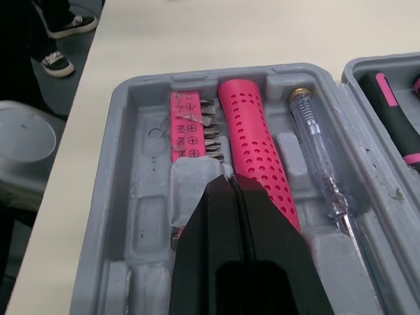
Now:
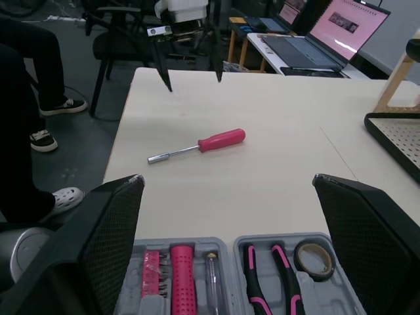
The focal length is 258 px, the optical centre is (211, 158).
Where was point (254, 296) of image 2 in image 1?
[412, 153]
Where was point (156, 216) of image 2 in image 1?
[187, 57]
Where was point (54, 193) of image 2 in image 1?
hidden
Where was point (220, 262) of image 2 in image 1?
[324, 99]
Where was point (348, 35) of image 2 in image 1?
out of view
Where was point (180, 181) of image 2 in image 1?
[221, 12]
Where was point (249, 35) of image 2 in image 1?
out of view
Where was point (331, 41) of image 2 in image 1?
out of view
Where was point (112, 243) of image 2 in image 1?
on the gripper
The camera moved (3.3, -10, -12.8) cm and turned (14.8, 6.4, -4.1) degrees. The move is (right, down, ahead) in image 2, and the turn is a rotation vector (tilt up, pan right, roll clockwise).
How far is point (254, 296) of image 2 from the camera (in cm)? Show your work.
In image 1: (412, 153)
Lens distortion: small
Corrected for the turn = (412, 153) rotated by (-14.8, -6.4, 4.1) degrees = (373, 232)
Parallax in x = 373 - 254 = 119 px
Pixels from centre = 373 - 211 = 162 px
Depth = (focal length * move right - pixels from centre * move ahead) / parallax = (258 * 3.3 - 162 * (-12.8)) / 119 = (851.4 - (-2073.6)) / 119 = 2925 / 119 = 24.6 cm
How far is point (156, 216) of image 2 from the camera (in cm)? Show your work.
In image 1: (187, 57)
Lens distortion: small
Corrected for the turn = (187, 57) rotated by (-14.8, -6.4, 4.1) degrees = (165, 125)
Parallax in y = 125 - 216 = -91 px
Pixels from centre = 125 - 158 = -33 px
Depth = (focal length * move down - pixels from centre * move ahead) / parallax = (258 * (-10) - (-33) * (-12.8)) / (-91) = (-2580 - 422.4) / (-91) = -3002.4 / (-91) = 33.0 cm
